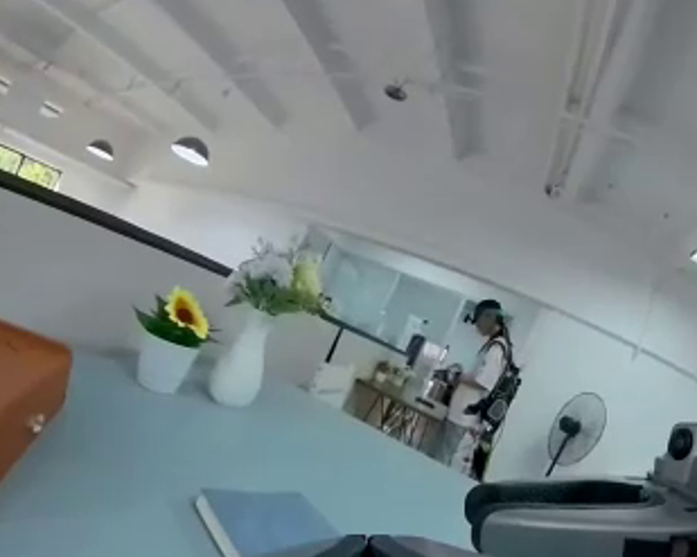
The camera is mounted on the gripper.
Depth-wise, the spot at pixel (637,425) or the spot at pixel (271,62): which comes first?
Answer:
The spot at pixel (637,425)
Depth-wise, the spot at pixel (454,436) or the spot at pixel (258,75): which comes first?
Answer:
The spot at pixel (454,436)
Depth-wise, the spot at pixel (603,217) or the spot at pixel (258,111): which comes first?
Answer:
The spot at pixel (603,217)
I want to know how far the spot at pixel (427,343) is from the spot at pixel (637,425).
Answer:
~2.50 m
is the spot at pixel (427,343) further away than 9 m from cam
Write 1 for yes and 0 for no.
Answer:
0
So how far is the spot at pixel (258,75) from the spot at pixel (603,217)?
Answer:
~4.41 m
